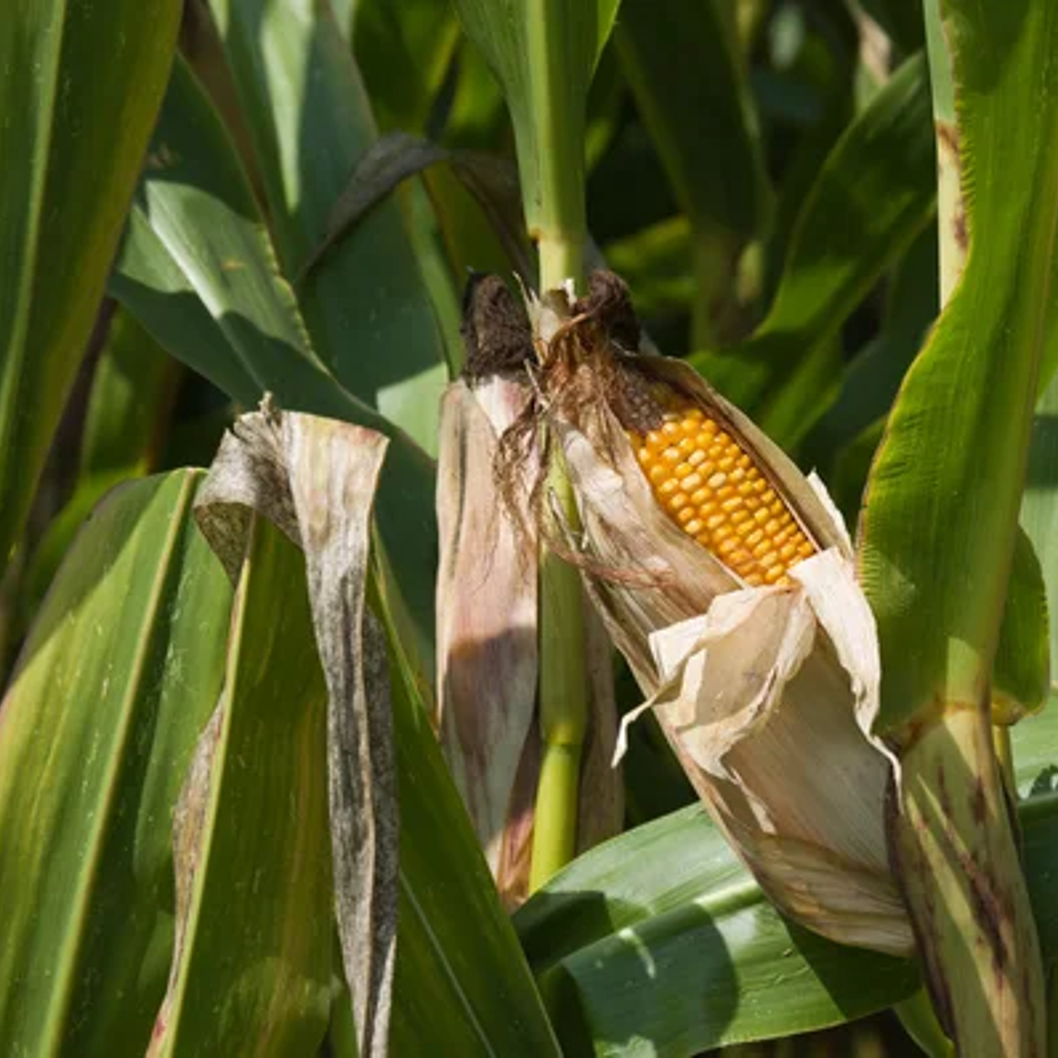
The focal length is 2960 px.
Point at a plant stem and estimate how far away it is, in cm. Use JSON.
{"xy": [562, 700], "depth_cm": 98.9}
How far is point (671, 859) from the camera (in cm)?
94.8
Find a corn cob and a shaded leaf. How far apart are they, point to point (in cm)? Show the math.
Corn cob: pixel (719, 493), depth ≈ 88.5 cm
Shaded leaf: pixel (256, 322), depth ≈ 117.2 cm
Difference in the image plane ≈ 19.8 cm
Depth difference = 117.2 - 88.5 = 28.7 cm
Total distance = √(difference in the image plane² + depth difference²) = √(19.8² + 28.7²) = 34.9 cm
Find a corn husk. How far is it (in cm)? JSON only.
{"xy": [737, 655], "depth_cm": 85.3}
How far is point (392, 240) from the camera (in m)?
1.195
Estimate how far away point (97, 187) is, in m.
0.964
